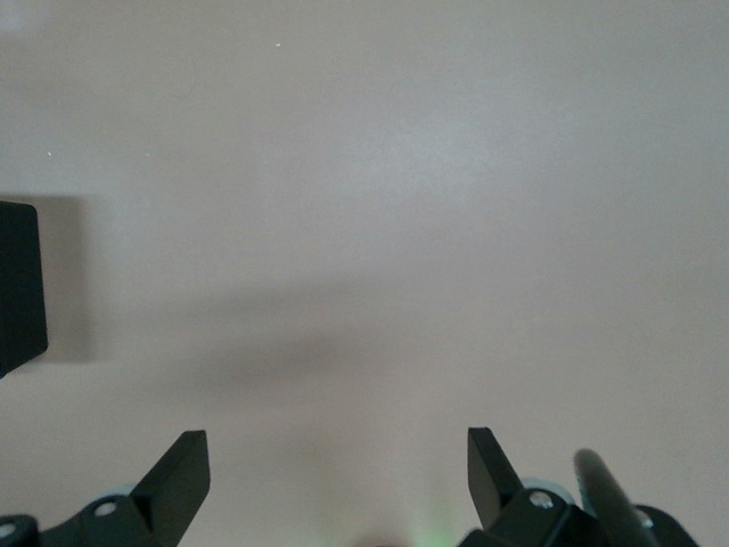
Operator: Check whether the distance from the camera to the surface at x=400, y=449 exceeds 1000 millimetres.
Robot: No
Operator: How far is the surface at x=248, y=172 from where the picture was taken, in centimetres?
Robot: 63.8
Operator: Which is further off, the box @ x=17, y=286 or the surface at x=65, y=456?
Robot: surface at x=65, y=456
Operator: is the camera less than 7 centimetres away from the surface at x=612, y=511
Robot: No
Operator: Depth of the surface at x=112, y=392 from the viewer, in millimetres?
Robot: 685
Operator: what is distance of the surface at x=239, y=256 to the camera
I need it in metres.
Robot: 0.655
